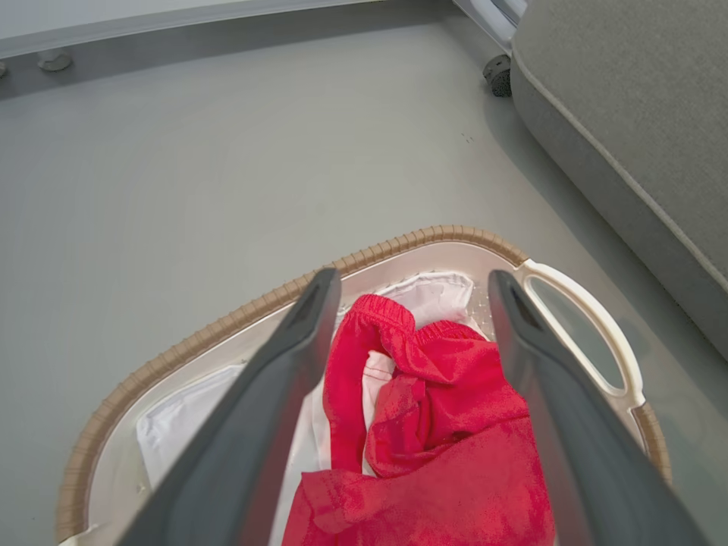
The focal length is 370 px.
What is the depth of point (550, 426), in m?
0.069
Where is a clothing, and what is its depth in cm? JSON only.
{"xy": [442, 425], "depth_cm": 23.9}
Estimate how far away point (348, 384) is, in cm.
25.7
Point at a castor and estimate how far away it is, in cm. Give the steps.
Position in the image: (497, 76)
Edge pixels: (496, 56), (497, 96)
Apparent size = √((497 - 496)² + (96 - 56)²) = 40 px
Physical size ≈ 6.1 cm
Distance = focal length · physical size / apparent size = 370 · 6.1 / 40 = 56.4 cm
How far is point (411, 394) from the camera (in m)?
0.229
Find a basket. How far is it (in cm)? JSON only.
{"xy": [221, 329], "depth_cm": 20.6}
